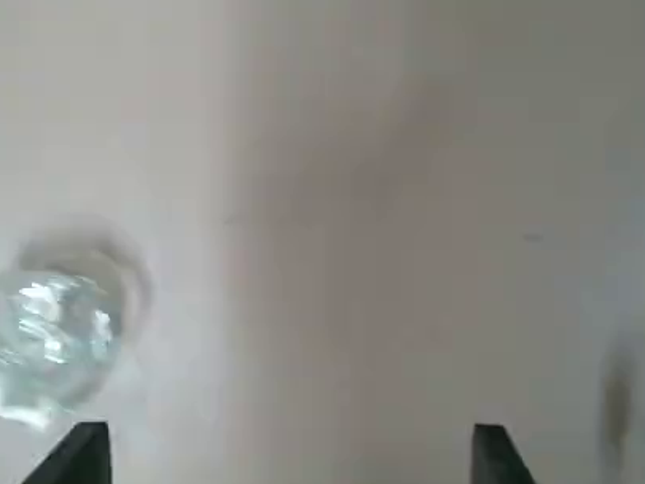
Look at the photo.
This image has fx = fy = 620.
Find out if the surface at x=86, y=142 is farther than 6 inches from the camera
yes
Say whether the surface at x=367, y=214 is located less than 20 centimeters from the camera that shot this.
no
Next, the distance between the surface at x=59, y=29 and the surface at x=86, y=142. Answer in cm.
The surface at x=59, y=29 and the surface at x=86, y=142 sit about 6.1 centimeters from each other.
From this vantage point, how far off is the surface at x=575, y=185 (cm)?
From the lens, the surface at x=575, y=185 is about 37.0 centimeters away.
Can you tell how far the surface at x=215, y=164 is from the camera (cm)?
In camera coordinates, the surface at x=215, y=164 has a depth of 35.0 centimeters.
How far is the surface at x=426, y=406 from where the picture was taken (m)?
The z-distance from the camera to the surface at x=426, y=406 is 0.386 meters.
